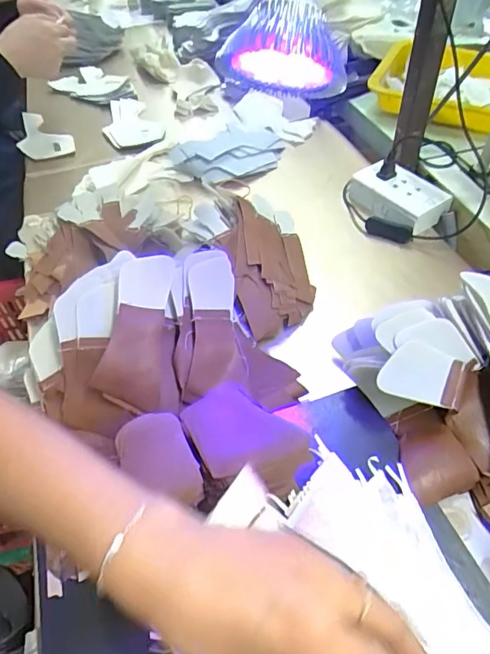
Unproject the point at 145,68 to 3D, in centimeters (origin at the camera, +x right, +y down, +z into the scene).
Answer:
(-21.2, -55.0, 102.0)

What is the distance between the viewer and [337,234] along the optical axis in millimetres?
649

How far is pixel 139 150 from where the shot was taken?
795 millimetres

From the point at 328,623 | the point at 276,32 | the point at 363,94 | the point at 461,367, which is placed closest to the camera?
the point at 328,623

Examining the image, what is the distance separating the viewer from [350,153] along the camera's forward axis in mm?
764

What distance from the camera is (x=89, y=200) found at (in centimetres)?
65.7

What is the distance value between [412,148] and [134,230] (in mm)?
390

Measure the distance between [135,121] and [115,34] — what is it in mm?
318

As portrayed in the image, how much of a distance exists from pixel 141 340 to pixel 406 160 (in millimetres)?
461

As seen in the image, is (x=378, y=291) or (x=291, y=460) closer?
(x=291, y=460)

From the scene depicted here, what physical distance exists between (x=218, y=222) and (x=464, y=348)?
32.1cm

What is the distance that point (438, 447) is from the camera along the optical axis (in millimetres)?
407

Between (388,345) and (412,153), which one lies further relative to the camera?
(412,153)

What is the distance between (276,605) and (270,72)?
1.079 ft

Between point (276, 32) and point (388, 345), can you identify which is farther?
point (388, 345)

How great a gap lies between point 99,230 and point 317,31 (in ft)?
1.241

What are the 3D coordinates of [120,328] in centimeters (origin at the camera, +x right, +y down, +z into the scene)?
(-11.3, 0.1, 43.6)

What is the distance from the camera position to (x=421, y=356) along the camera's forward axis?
397mm

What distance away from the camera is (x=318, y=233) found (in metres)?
0.654

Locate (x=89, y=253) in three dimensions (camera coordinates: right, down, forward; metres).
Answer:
(-0.188, -0.089, 0.579)

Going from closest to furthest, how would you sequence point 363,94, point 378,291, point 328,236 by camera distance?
point 378,291
point 328,236
point 363,94

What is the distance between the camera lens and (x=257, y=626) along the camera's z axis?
0.660ft

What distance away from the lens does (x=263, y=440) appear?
35.7cm
